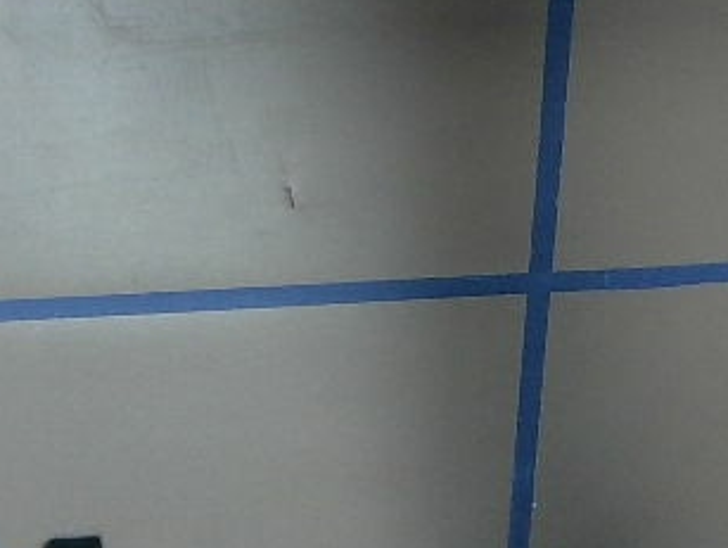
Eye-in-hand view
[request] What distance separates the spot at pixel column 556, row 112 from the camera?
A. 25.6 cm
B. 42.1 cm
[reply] B
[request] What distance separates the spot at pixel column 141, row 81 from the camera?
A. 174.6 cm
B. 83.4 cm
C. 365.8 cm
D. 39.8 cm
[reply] D
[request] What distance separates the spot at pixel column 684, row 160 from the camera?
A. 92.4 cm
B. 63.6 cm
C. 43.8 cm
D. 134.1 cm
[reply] C
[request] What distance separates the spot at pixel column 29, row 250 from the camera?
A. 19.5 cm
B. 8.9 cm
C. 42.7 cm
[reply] C
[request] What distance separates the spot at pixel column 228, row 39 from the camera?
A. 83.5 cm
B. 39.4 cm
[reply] B
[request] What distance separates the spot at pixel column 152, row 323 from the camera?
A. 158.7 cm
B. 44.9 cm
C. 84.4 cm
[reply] B
